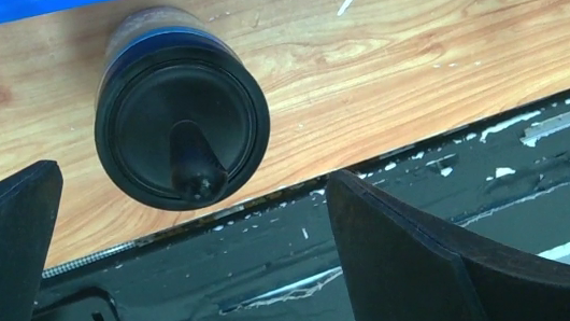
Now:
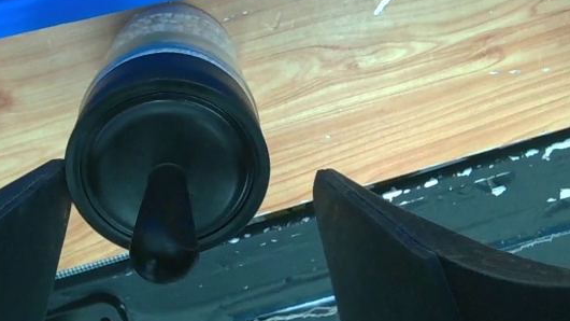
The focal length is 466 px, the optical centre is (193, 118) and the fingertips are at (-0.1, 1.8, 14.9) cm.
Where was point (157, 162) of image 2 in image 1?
[176, 120]
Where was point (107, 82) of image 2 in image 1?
[125, 57]
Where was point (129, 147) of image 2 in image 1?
[149, 110]
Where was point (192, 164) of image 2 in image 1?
[205, 121]
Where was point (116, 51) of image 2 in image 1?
[117, 44]
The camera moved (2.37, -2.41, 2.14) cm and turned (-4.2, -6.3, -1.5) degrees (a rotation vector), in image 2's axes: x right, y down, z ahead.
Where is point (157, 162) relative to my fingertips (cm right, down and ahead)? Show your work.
In image 1: (176, 120)
Lens distortion: small
Without the rotation = (176, 120) rotated by (4.2, 6.3, 1.5) degrees = (228, 86)
Shift in y = 86 - 162 = -76 px
Pixels from centre = 86 - 118 = -32 px
Depth = (focal length * move down - pixels from centre * move ahead) / shift = (466 * (-2.41) - (-32) * 2.14) / (-76) = (-1123.06 - (-68.48)) / (-76) = -1054.58 / (-76) = 13.9 cm
Right of the camera = (x - centre x) * depth / focal length = (157 - 193) * 13.9 / 466 = -1.1 cm
Down from the camera = (y - centre y) * depth / focal length = (162 - 118) * 13.9 / 466 = 1.3 cm
From the fingertips = (right, down, depth) - fingertips = (-1.1, 1.3, 13.9) - (-0.1, 1.8, 14.9) = (-1.0, -0.5, -1.0) cm
Between the fingers? maybe
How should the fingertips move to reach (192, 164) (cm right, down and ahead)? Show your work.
In image 1: (205, 121)
Lens distortion: small
Without the rotation = (205, 121) rotated by (4.2, 6.3, 1.5) degrees = (257, 88)
Shift in y = 88 - 164 = -76 px
Pixels from centre = 88 - 118 = -30 px
Depth = (focal length * move down - pixels from centre * move ahead) / shift = (466 * (-2.41) - (-30) * 2.14) / (-76) = (-1123.06 - (-64.2)) / (-76) = -1058.86 / (-76) = 13.9 cm
Right of the camera = (x - centre x) * depth / focal length = (192 - 193) * 13.9 / 466 = 0.0 cm
Down from the camera = (y - centre y) * depth / focal length = (164 - 118) * 13.9 / 466 = 1.4 cm
From the fingertips = (right, down, depth) - fingertips = (0.0, 1.4, 13.9) - (-0.1, 1.8, 14.9) = (0.1, -0.4, -1.0) cm
Between the fingers? maybe
